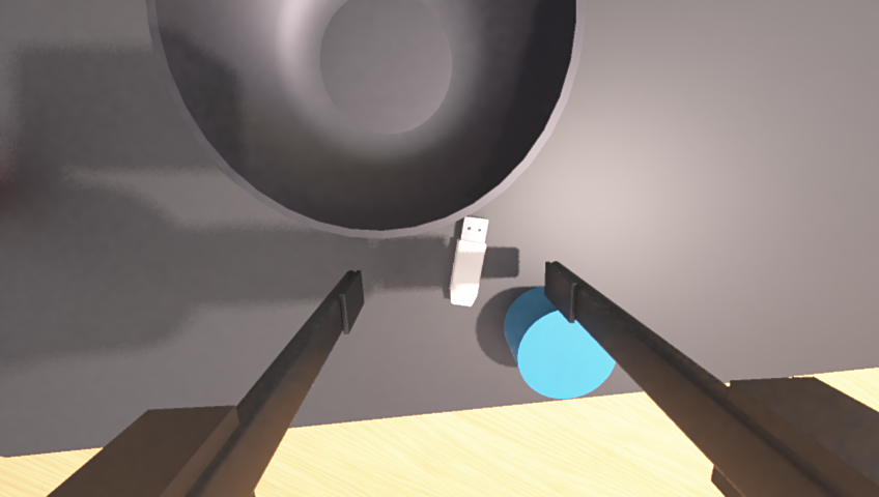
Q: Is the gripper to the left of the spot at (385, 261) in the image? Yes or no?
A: no
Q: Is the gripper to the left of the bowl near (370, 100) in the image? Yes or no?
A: no
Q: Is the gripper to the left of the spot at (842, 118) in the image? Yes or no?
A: yes
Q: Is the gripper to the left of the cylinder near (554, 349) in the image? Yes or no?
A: yes
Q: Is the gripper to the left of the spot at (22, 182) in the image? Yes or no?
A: no
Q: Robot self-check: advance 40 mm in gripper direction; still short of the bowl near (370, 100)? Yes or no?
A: no
